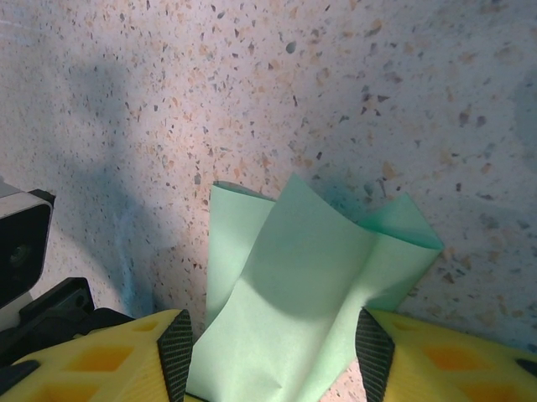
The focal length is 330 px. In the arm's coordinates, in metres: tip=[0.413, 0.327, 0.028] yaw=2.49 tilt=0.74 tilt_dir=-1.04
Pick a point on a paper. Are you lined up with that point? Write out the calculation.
Paper: at (295, 270)
Spot straight below the gripper: (298, 310)
Gap right in the picture ≈ -0.001 m
Gap up in the picture ≈ 0.013 m
Picture right, in the arm's axes = (cos(yaw), sin(yaw)) = (cos(2.49), sin(2.49)) = (-0.795, 0.606)
Picture up, in the arm's axes = (-sin(yaw), cos(yaw)) = (-0.606, -0.795)
Move = gap right × picture right + gap up × picture up = -0.001 × (-0.795, 0.606) + 0.013 × (-0.606, -0.795) = (-0.007, -0.011) m
Target = tip + move = (0.413, 0.327) + (-0.007, -0.011) = (0.406, 0.316) m
Length of the move = √((-0.007)² + (-0.011)²) = 0.013 m
Lined up (within 0.02 m)? 0.013 < 0.02, so yes
